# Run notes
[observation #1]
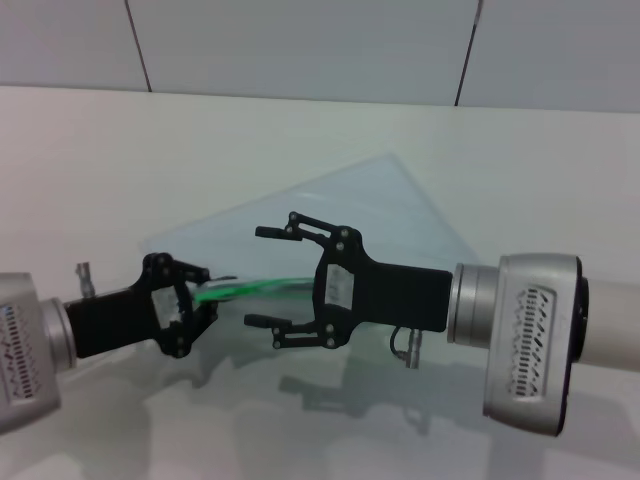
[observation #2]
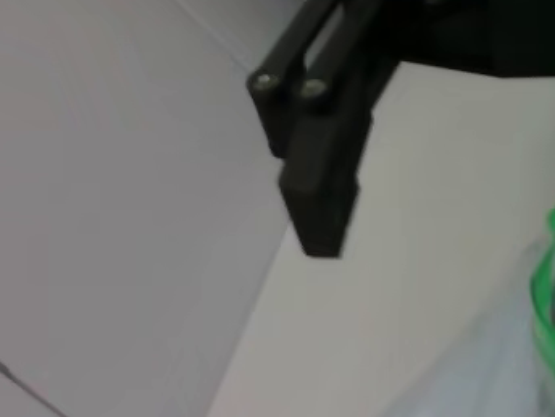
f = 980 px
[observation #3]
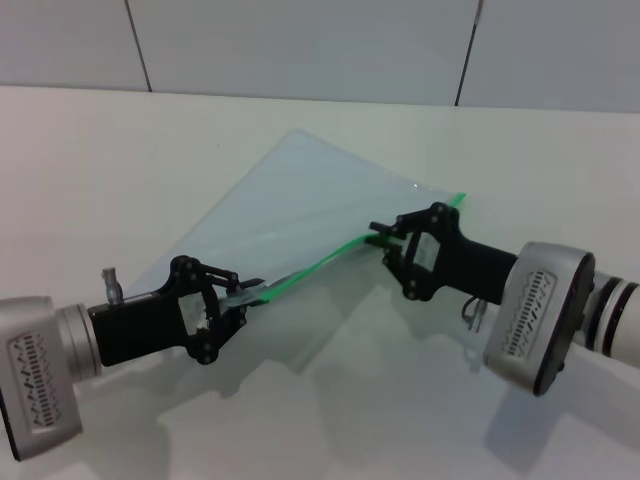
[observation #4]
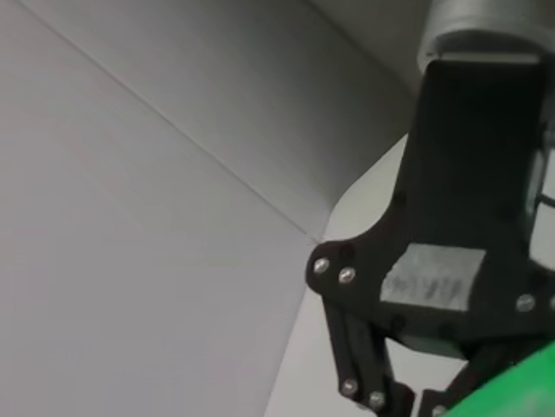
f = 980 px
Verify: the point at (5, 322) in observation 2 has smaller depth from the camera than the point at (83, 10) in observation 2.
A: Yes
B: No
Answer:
A
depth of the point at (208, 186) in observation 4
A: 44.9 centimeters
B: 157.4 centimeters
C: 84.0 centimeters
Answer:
C
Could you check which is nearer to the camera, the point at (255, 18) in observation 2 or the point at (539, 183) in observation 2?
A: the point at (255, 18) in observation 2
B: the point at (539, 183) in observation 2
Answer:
B
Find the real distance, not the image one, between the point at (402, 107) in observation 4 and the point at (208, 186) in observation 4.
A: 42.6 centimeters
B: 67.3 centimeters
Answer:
A
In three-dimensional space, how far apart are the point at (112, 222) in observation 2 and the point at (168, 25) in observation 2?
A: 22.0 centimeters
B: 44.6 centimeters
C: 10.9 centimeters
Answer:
A
